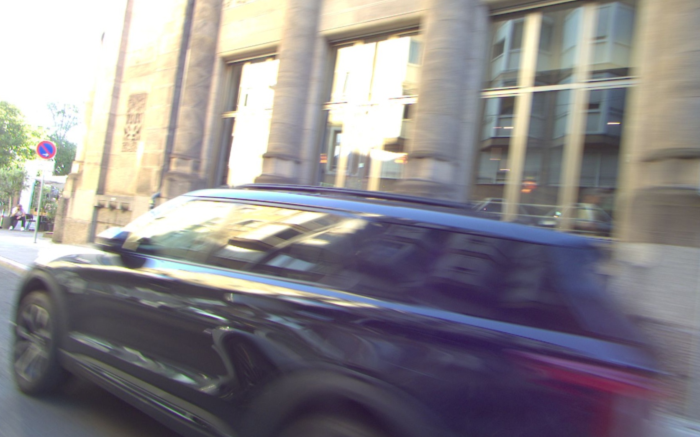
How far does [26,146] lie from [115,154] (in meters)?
33.9

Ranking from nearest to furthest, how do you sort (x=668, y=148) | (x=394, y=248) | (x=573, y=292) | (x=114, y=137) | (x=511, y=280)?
(x=573, y=292)
(x=511, y=280)
(x=394, y=248)
(x=668, y=148)
(x=114, y=137)

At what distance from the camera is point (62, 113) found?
56.5 m

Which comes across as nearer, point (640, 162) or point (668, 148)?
point (668, 148)

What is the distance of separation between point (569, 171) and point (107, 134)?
39.5ft

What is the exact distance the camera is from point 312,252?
2099 millimetres

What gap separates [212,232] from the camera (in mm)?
2510

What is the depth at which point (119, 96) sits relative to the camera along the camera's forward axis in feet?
40.6

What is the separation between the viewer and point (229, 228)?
8.23 ft

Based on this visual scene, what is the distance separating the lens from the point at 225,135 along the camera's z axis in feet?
36.1

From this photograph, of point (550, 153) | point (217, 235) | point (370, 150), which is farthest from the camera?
point (370, 150)

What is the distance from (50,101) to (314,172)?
61.5 m

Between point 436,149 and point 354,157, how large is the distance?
16.8 metres

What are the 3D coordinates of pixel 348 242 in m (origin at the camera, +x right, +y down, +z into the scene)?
(-0.01, 0.11, 2.00)

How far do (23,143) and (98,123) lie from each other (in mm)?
32585

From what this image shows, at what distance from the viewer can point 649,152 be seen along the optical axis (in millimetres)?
5113

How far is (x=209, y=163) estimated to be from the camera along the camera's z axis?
10.6 metres

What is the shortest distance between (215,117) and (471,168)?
6.81m

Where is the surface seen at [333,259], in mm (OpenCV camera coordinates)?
(-77, 194, 2007)

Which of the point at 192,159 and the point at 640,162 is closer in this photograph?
the point at 640,162

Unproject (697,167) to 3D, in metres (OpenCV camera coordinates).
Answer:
(3.94, -0.55, 4.56)

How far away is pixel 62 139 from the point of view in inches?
2211

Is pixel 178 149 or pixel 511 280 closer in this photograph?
pixel 511 280
